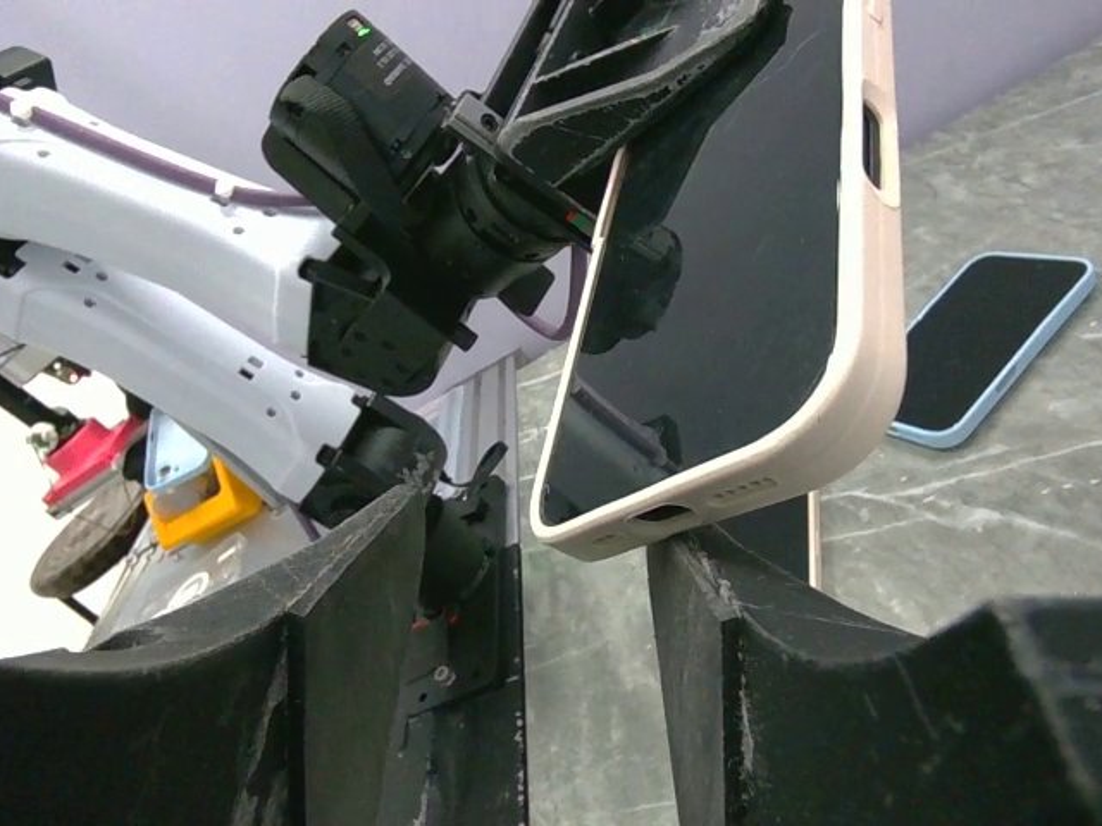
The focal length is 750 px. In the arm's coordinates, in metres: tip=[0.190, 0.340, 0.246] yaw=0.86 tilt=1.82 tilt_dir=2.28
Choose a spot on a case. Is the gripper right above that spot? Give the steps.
Case: at (817, 446)
Going straight down, the gripper lands: below the image
Error right in the image ≈ 0.054 m
Error up in the image ≈ -0.041 m (measured in the arm's xy plane; from this camera angle, the point appears above the landing spot)
Image right, in the arm's axes = (cos(yaw), sin(yaw)) = (cos(0.86), sin(0.86)) = (0.652, 0.758)
Image up, in the arm's axes = (-sin(yaw), cos(yaw)) = (-0.758, 0.652)
Move = error right * image right + error up * image up = 0.054 * (0.652, 0.758) + (-0.041) * (-0.758, 0.652) = (0.066, 0.014) m
Goal = tip + move = (0.190, 0.340) + (0.066, 0.014) = (0.256, 0.354) m
Distance to move = sqrt(0.066^2 + 0.014^2) = 0.067 m
Lined up (within 0.02 m)? 0.067 >= 0.02, so no
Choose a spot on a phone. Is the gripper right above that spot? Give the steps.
Phone: at (999, 310)
Going straight down, the gripper lands: below the image
Error right in the image ≈ 0.175 m
Error up in the image ≈ 0.281 m
Image right, in the arm's axes = (cos(yaw), sin(yaw)) = (cos(0.86), sin(0.86)) = (0.652, 0.758)
Image up, in the arm's axes = (-sin(yaw), cos(yaw)) = (-0.758, 0.652)
Move = error right * image right + error up * image up = 0.175 * (0.652, 0.758) + 0.281 * (-0.758, 0.652) = (-0.099, 0.316) m
Goal = tip + move = (0.190, 0.340) + (-0.099, 0.316) = (0.091, 0.656) m
Distance to move = sqrt((-0.099)^2 + 0.316^2) = 0.331 m
Lined up (within 0.02 m)? 0.331 >= 0.02, so no
